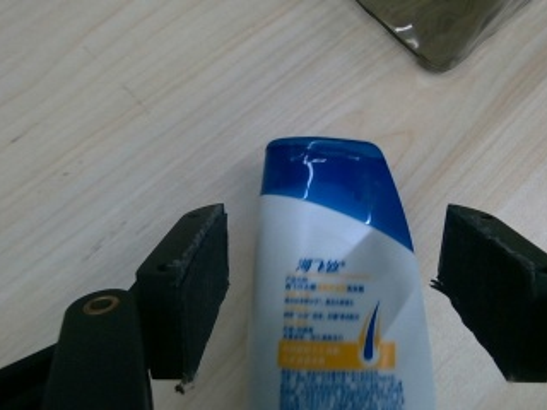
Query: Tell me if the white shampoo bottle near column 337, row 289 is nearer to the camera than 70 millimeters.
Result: Nope.
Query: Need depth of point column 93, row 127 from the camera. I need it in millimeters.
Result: Along the camera's viewing axis, point column 93, row 127 is 161 millimeters out.
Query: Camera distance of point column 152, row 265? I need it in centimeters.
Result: In this image, the depth of point column 152, row 265 is roughly 7 centimeters.
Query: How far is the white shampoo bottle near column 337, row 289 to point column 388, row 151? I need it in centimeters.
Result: In the real scene, the white shampoo bottle near column 337, row 289 and point column 388, row 151 are separated by 7 centimeters, point to point.
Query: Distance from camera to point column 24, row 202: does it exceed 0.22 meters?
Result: Nope.
